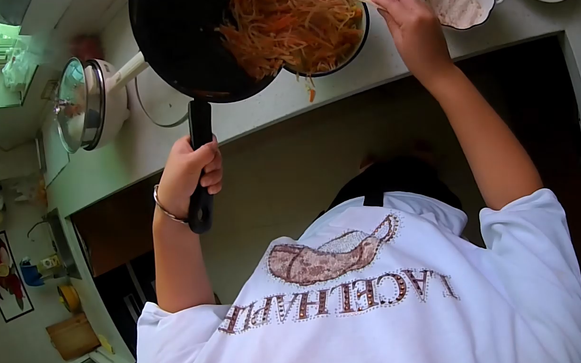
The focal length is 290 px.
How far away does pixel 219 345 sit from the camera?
0.249 m

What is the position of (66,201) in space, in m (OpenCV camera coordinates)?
(-1.282, 0.136, 1.304)

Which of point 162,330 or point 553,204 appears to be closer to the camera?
point 553,204

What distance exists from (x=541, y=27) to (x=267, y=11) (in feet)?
1.589

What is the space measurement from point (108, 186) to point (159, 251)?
839mm

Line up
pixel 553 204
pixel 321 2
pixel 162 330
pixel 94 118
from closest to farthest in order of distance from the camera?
pixel 553 204
pixel 162 330
pixel 321 2
pixel 94 118

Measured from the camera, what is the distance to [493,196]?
0.282 metres

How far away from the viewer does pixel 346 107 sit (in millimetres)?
1215

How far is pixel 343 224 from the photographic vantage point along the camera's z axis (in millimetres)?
398

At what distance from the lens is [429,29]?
0.257 meters

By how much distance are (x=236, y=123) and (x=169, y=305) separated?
0.400 metres

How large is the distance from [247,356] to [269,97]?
470 millimetres

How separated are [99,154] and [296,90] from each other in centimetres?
88.3

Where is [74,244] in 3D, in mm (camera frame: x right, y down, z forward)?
(-1364, 417, 1444)

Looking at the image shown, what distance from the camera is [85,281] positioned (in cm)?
145.3

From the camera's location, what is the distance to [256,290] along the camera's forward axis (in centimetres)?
31.1

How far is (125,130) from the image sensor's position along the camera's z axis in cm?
83.1

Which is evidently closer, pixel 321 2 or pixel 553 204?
pixel 553 204

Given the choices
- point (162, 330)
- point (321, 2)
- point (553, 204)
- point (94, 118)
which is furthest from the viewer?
point (94, 118)

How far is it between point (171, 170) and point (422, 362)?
30.9cm

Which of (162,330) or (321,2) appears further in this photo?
(321,2)

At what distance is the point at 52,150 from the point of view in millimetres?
1315

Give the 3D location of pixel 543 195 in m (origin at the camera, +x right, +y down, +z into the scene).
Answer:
(0.271, 0.020, 0.226)
